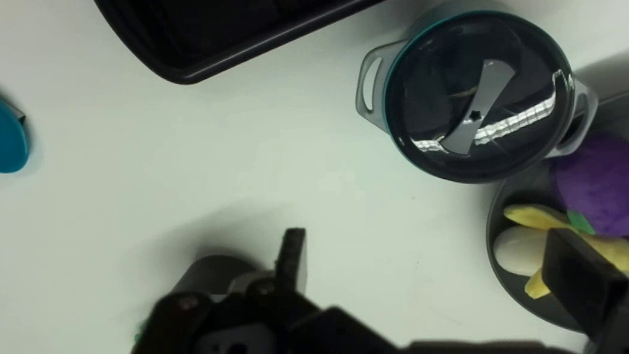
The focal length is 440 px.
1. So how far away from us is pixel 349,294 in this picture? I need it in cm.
49.9 cm
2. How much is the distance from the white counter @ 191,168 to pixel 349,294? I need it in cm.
22.2 cm
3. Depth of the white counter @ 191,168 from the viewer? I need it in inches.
17.9 in
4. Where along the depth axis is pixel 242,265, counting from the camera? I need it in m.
0.490 m
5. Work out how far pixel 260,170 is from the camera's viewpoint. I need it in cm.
43.8 cm
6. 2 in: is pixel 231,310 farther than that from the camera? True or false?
True
